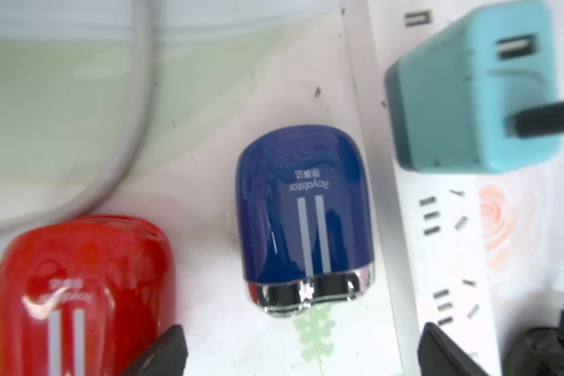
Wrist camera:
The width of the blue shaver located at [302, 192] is 5.4 cm.
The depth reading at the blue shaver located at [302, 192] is 10.1 cm.
